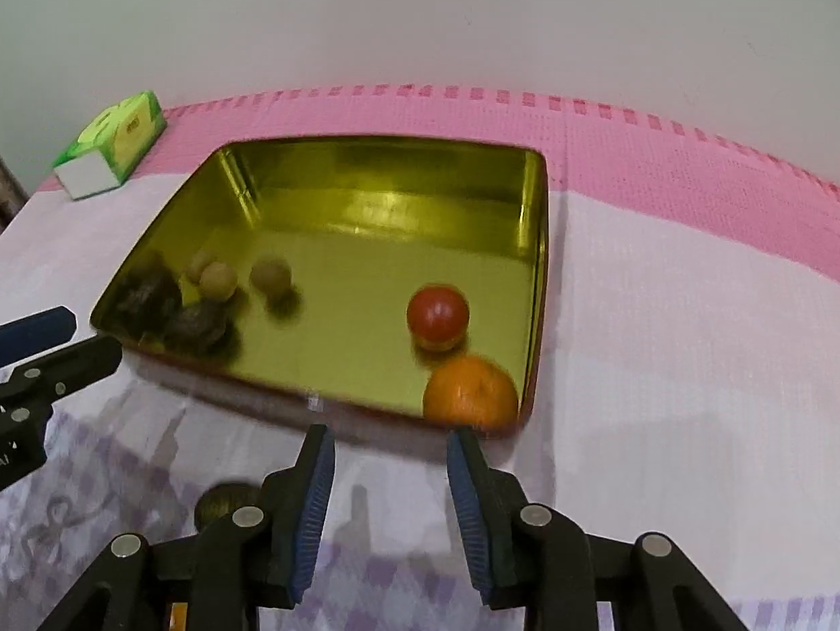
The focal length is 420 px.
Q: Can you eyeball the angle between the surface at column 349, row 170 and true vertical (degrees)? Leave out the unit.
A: 1
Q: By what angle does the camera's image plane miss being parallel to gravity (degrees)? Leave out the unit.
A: 55
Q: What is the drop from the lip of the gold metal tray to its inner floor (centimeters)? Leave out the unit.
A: 4.4
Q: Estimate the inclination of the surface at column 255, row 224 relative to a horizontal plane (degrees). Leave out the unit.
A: 1
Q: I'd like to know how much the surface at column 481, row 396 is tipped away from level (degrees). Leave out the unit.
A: 11
